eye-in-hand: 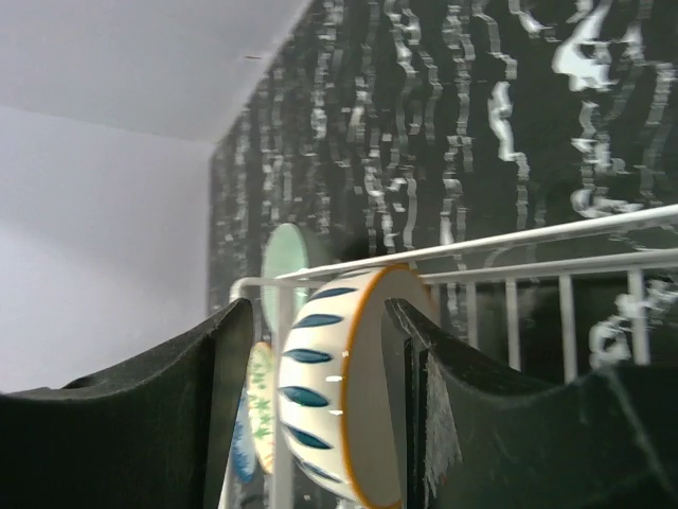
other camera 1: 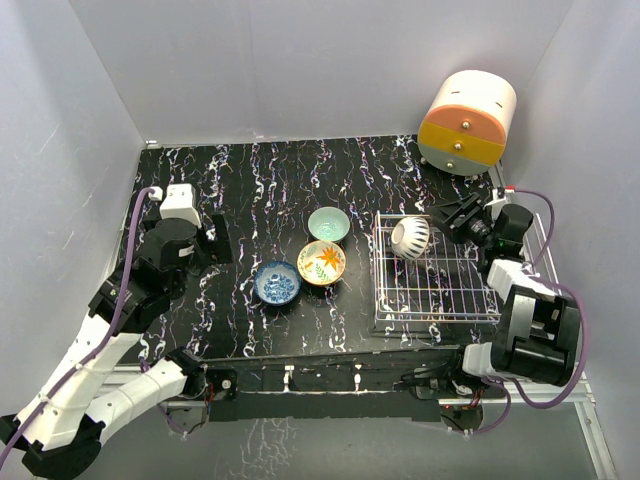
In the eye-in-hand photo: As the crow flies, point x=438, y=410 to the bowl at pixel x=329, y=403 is 8 cm.
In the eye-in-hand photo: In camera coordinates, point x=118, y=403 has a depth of 6 cm.
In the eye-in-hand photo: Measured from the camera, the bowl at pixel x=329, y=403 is 16 cm away.
